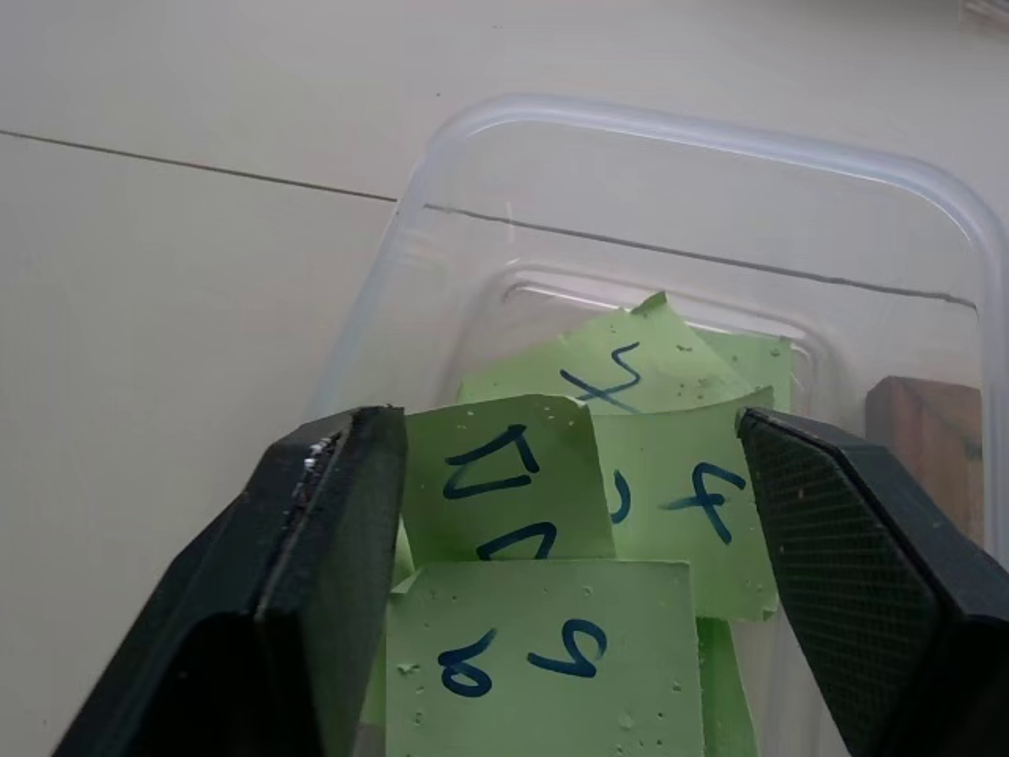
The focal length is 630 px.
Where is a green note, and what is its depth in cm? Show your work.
Pixel: (569, 655)
Endpoints: (388, 658), (697, 658)
Size in pixels = 697 - 388 = 309 px
True size ≈ 5.9 cm
Depth = focal length · true size / size in pixels = 630 · 5.9 / 309 = 12.0 cm
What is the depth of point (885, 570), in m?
0.06
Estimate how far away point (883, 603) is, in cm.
6.3
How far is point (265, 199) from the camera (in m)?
0.21
